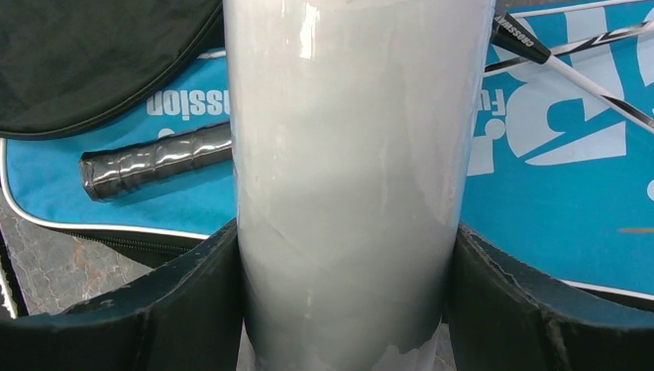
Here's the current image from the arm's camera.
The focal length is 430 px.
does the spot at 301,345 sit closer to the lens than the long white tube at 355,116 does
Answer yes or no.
no
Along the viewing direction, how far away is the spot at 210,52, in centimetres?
26.9 centimetres
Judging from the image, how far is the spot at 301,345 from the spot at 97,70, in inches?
8.5 inches
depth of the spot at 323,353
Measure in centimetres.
11.2 centimetres
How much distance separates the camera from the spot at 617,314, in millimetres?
65 millimetres
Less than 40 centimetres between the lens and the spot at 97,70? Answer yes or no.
yes
